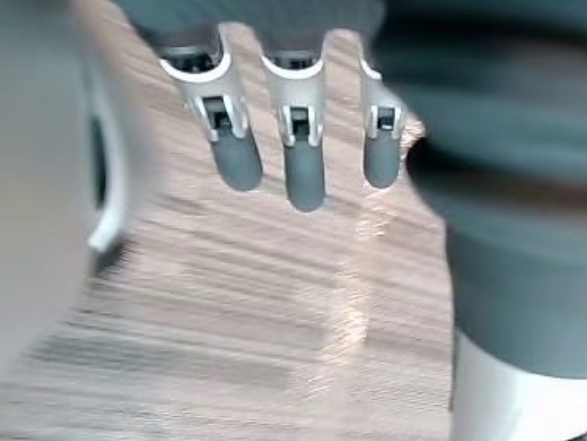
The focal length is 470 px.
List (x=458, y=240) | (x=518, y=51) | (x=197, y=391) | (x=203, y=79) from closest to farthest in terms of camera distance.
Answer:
(x=518, y=51) → (x=458, y=240) → (x=203, y=79) → (x=197, y=391)

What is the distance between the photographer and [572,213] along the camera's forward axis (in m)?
0.062

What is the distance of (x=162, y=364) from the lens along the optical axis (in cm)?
58.0

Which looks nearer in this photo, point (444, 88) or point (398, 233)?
point (444, 88)

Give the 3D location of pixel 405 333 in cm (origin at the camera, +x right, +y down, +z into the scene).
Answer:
(16.5, 16.6, 68.3)

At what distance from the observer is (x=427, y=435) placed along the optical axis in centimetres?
65.7

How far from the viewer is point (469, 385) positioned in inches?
3.80

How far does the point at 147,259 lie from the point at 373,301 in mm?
300

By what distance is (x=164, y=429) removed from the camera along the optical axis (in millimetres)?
565

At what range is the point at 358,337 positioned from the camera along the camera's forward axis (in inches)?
25.95

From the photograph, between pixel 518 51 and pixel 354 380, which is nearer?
pixel 518 51

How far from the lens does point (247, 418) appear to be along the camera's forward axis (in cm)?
59.3

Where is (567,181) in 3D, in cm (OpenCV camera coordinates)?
(3.7, -0.6, 6.1)

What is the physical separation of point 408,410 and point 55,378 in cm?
44.1

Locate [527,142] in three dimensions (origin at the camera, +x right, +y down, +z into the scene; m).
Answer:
(0.029, -0.010, 0.058)

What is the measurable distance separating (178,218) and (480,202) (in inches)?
22.87

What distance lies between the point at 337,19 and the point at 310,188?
10.8 cm

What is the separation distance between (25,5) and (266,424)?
0.525 m

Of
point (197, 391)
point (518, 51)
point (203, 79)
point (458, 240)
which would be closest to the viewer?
point (518, 51)

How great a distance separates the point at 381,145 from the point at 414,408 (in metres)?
0.612

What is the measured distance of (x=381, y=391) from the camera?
2.140 ft

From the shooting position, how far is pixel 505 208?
6.5cm

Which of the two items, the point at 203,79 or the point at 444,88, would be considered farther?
the point at 203,79
